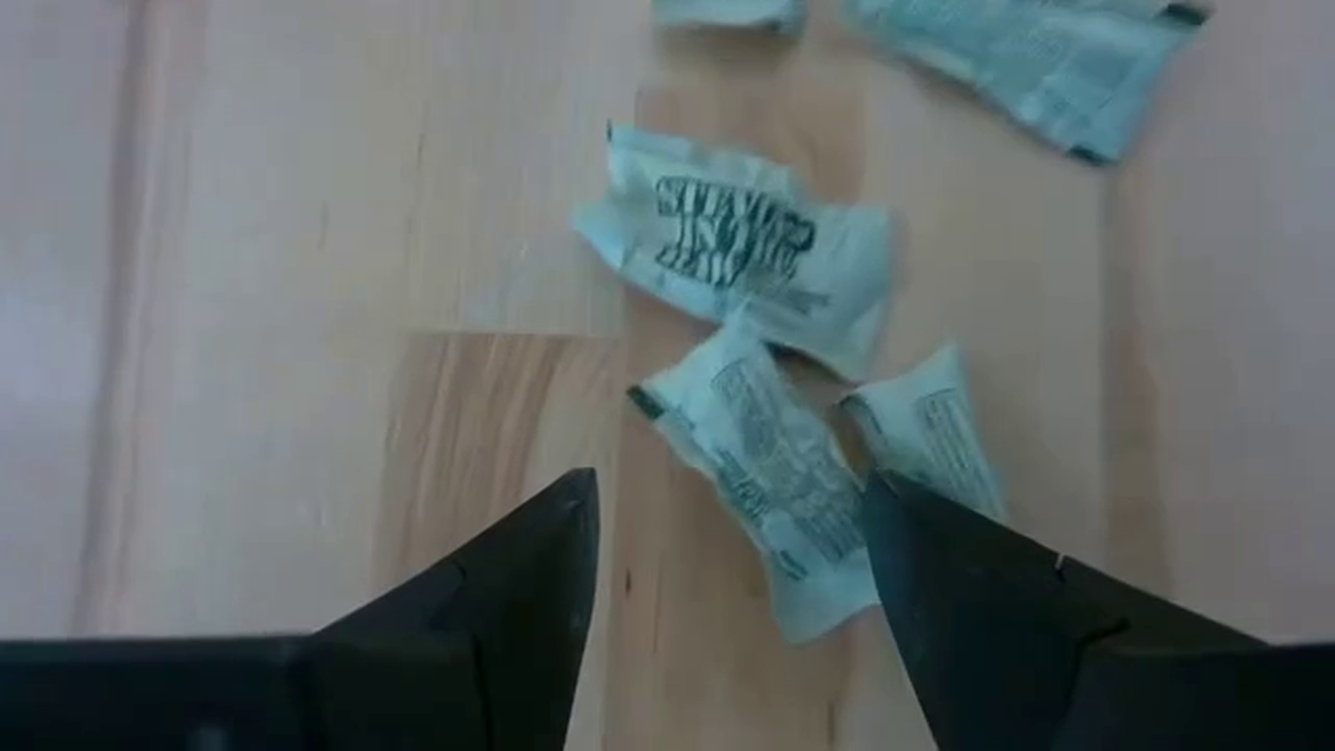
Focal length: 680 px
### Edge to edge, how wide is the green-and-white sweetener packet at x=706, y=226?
approx. 3 cm

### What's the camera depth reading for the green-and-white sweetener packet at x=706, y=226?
approx. 12 cm

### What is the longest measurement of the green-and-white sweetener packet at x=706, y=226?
approx. 5 cm

